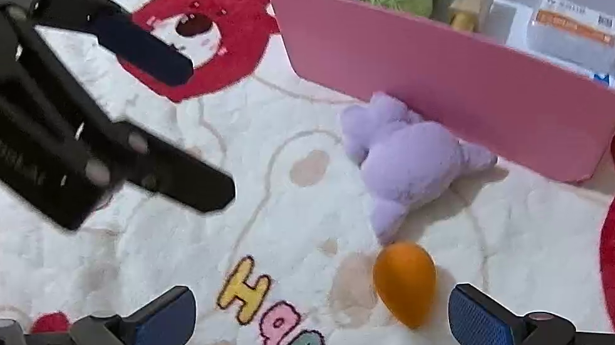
If you stood in front of the camera looking at it, would the purple plush toy be on your left? yes
Which vertical rule-of-thirds line is the purple plush toy nearer to: right or left? right
